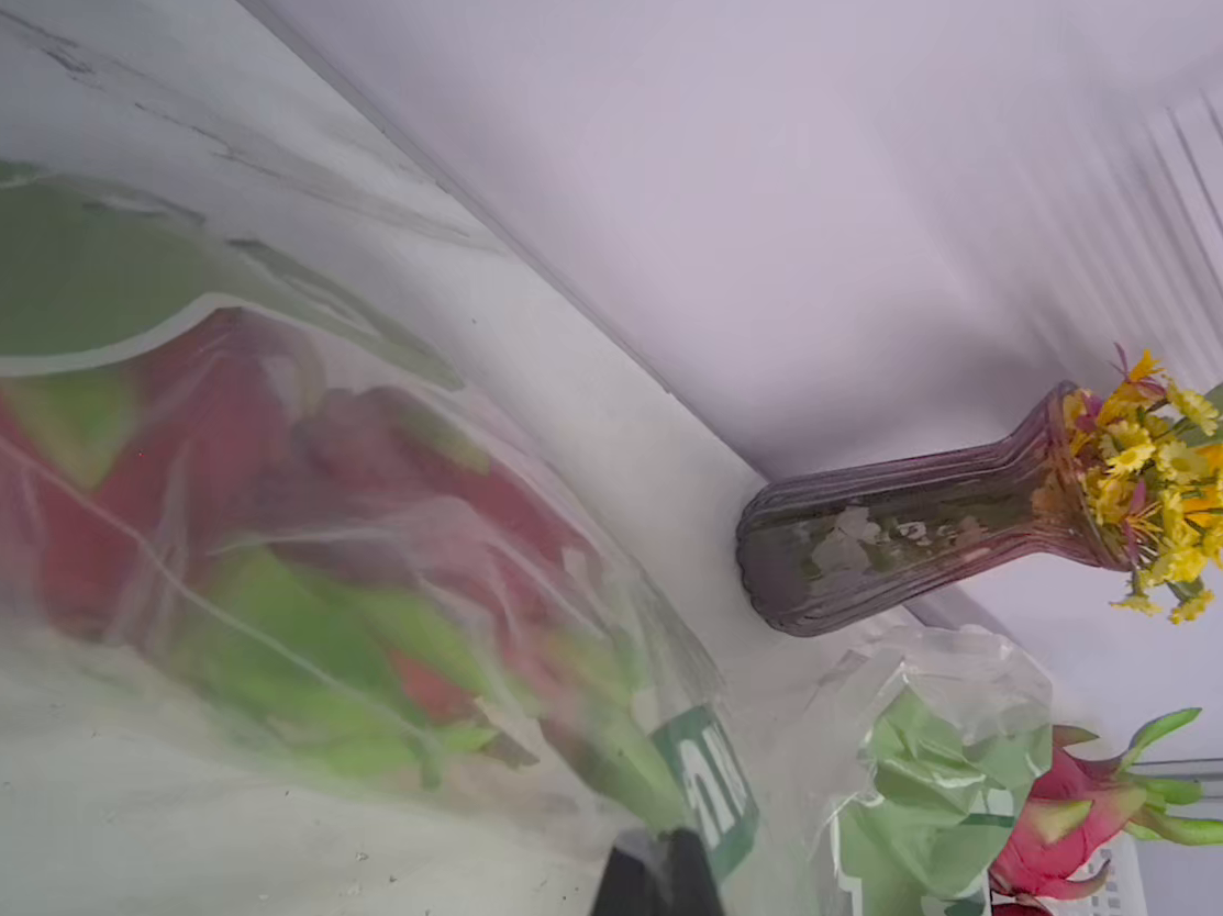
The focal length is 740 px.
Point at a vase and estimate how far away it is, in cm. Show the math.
Position in the image: (859, 536)
Edges: (742, 580), (1078, 481)
Size in the image = sqrt((1078 - 742)**2 + (580 - 481)**2) = 350 px
Real size ~ 20.8 cm
Distance = focal length * real size / size in the image = 740 * 20.8 / 350 = 44.0 cm
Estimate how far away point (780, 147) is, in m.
0.383
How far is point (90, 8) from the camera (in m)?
0.314
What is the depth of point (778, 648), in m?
0.501
